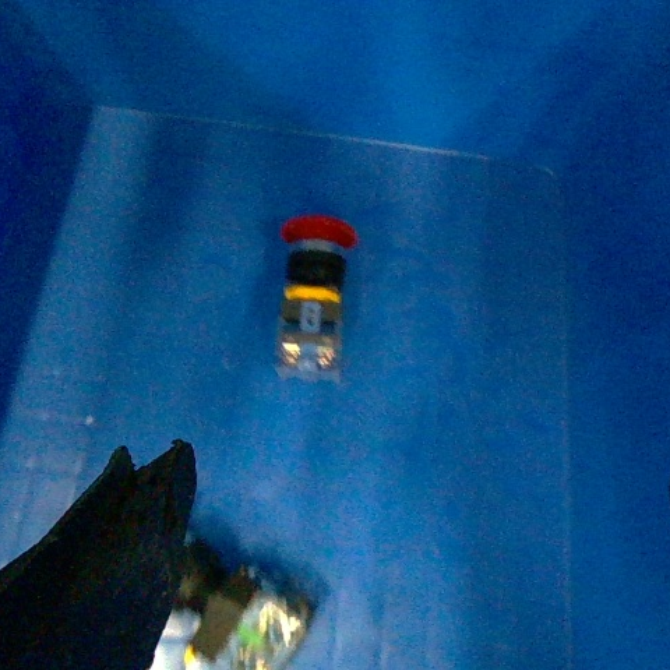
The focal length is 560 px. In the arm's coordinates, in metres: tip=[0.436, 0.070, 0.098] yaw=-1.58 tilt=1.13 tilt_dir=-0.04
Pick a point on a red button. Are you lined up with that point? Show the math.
Red button: pixel (314, 295)
Going straight down, the gripper lands at: (366, 621)
Offset right in the image ≈ -0.035 m
Offset up in the image ≈ 0.143 m
Image right, in the arm's axes = (cos(yaw), sin(yaw)) = (cos(-1.58), sin(-1.58)) = (-0.009, -1.000)
Image up, in the arm's axes = (-sin(yaw), cos(yaw)) = (1.000, -0.009)
Move = offset right × image right + offset up × image up = -0.035 × (-0.009, -1.000) + 0.143 × (1.000, -0.009) = (0.143, 0.034) m
Goal = tip + move = (0.436, 0.070) + (0.143, 0.034) = (0.579, 0.104) m
Length of the move = √(0.143² + 0.034²) = 0.147 m
Lined up (within 0.02 m)? 0.147 ≥ 0.02, so no
